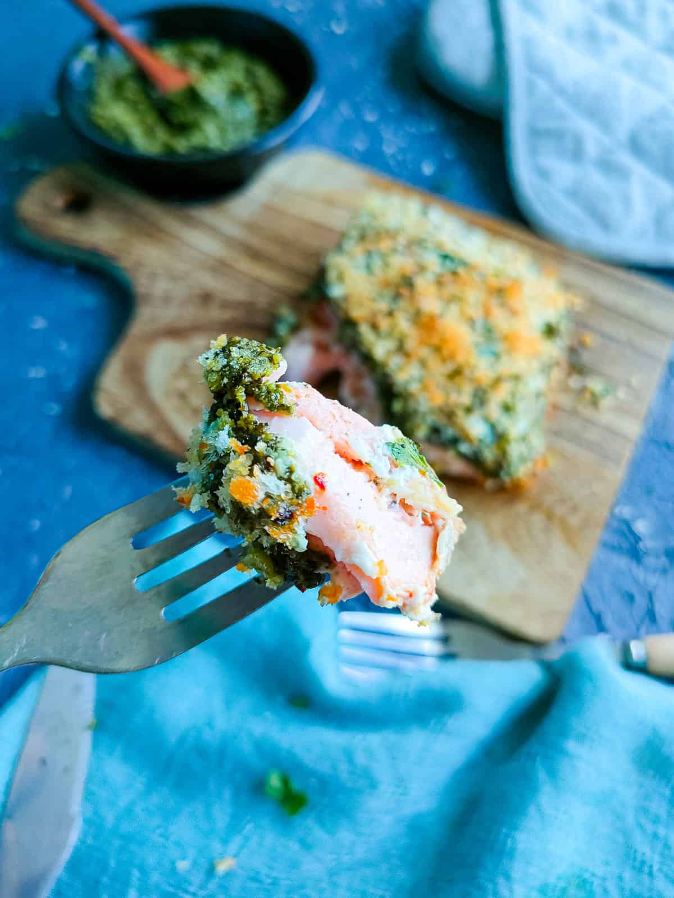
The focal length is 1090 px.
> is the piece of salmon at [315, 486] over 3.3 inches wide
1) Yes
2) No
2
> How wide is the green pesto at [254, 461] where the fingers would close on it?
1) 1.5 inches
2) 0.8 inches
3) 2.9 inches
2
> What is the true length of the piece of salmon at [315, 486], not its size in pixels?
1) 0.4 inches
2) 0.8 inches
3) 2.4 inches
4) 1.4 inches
3
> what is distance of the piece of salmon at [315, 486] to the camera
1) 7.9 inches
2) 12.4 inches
1
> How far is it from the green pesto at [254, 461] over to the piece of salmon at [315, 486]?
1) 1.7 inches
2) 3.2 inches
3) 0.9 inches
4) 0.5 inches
4
